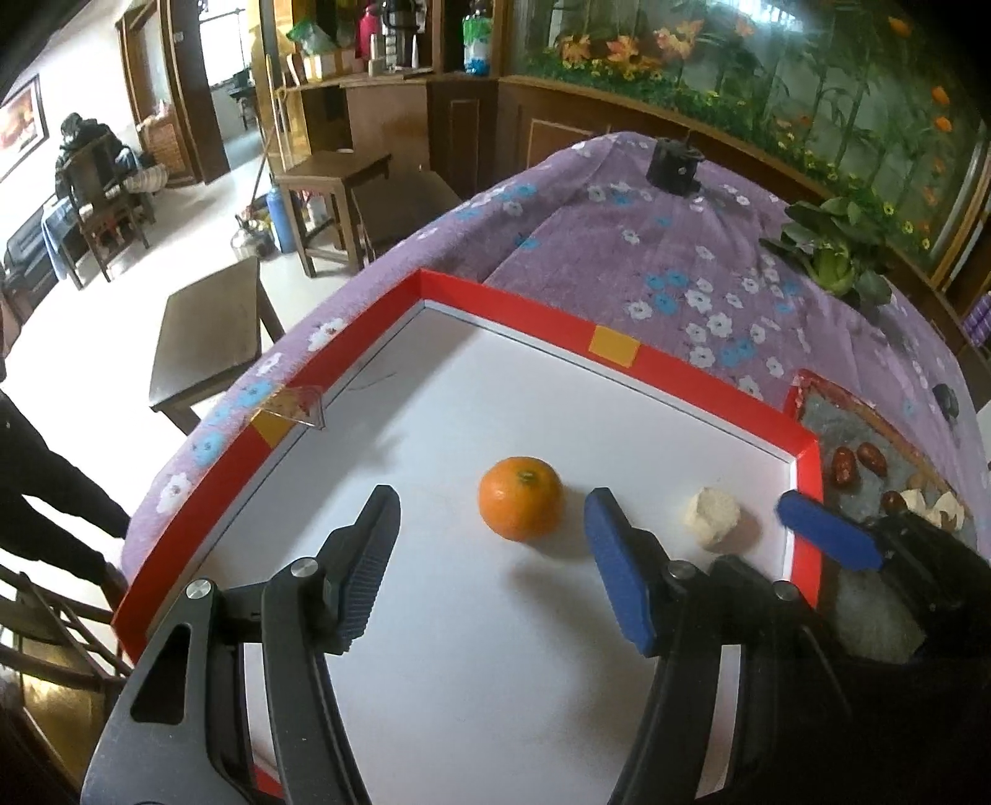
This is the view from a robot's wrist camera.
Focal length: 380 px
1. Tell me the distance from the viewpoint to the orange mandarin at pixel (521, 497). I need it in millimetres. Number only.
131
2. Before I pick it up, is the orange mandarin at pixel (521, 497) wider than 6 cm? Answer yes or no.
No
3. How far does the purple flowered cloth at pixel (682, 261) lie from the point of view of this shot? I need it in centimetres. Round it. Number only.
29
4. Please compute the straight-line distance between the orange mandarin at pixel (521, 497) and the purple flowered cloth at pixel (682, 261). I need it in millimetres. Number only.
279
